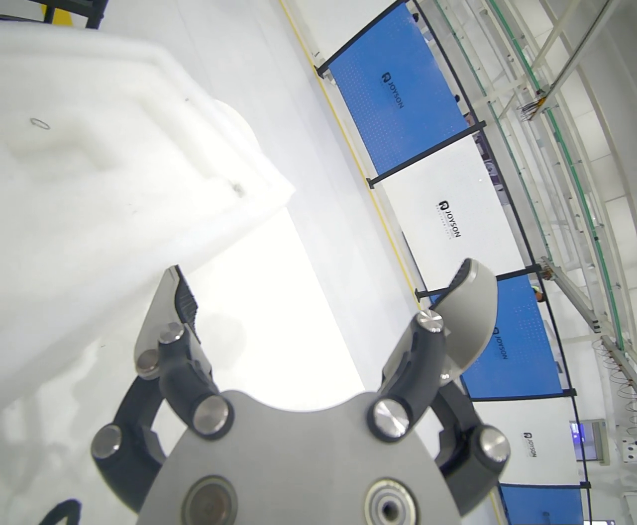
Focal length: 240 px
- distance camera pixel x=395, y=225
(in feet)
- 9.3 feet.
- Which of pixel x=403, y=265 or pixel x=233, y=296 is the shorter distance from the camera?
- Pixel x=233, y=296 is in front.
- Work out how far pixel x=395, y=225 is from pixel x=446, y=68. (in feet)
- Close to 5.3 feet.
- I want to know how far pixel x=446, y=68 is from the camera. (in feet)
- Approximately 7.0 feet.
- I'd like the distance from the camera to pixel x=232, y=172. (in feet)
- The depth is 0.8 feet.
